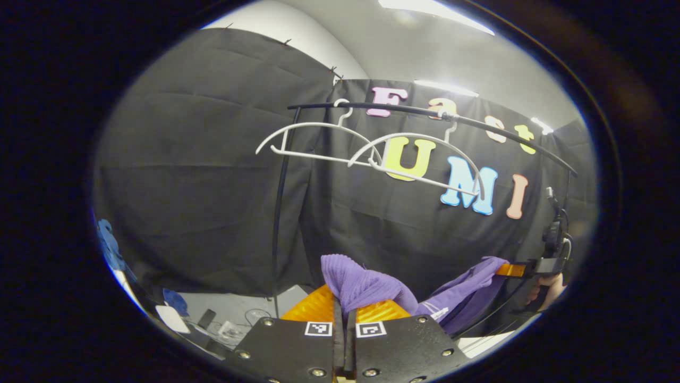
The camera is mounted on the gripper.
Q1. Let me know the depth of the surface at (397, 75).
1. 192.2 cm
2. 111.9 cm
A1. 1

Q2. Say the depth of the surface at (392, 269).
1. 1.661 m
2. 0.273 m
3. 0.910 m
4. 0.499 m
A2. 3

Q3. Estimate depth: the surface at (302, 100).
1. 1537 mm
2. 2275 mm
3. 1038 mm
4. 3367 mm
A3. 3

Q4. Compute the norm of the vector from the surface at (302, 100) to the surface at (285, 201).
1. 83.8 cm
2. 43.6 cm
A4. 1

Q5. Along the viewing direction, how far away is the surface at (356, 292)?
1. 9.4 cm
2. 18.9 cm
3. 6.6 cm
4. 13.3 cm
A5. 1

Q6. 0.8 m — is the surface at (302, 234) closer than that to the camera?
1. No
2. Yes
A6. 1

